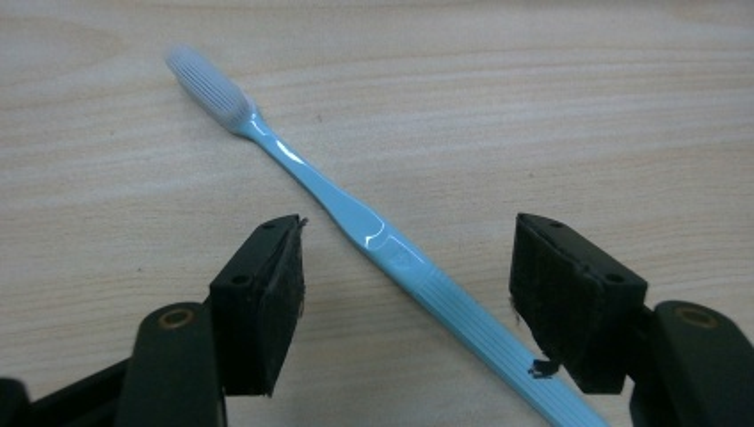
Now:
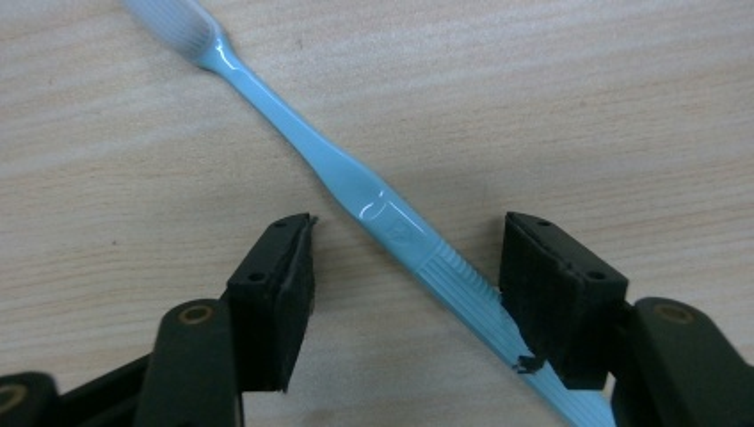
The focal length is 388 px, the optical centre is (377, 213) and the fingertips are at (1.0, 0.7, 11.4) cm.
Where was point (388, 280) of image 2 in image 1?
[386, 311]
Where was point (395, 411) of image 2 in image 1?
out of view
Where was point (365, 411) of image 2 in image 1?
out of view
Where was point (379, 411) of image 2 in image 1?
out of view
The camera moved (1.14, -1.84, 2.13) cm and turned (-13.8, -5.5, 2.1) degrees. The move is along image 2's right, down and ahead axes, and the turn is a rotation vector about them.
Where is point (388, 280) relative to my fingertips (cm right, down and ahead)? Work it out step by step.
Match in image 1: (386, 311)
Lens distortion: small
With the camera's turn undone = (386, 311) rotated by (13.8, 5.5, -2.1) degrees = (425, 215)
Parallax in y = 215 - 280 = -65 px
Pixels from centre = 215 - 213 = 2 px
Depth = (focal length * move down - pixels from centre * move ahead) / parallax = (388 * (-1.84) - 2 * 2.13) / (-65) = (-713.92 - 4.26) / (-65) = -718.18 / (-65) = 11.0 cm
Right of the camera = (x - centre x) * depth / focal length = (388 - 377) * 11.0 / 388 = 0.3 cm
Down from the camera = (y - centre y) * depth / focal length = (280 - 213) * 11.0 / 388 = 1.9 cm
Offset = (right, down, depth) - fingertips = (0.3, 1.9, 11.0) - (1.0, 0.7, 11.4) = (-0.7, 1.2, -0.4) cm
If I closed now, would that point be between the fingertips? yes
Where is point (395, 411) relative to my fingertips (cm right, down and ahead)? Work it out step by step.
Match in image 1: out of view, so can't triangulate
Depth by eye ~ 11.9 cm
Right of the camera = (x - centre x) * depth / focal length = (395 - 377) * 11.9 / 388 = 0.6 cm
Down from the camera = (y - centre y) * depth / focal length = (411 - 213) * 11.9 / 388 = 6.1 cm
Offset = (right, down, depth) - fingertips = (0.6, 6.1, 11.9) - (1.0, 0.7, 11.4) = (-0.4, 5.4, 0.5) cm
If I closed now, would that point be between the fingertips? no
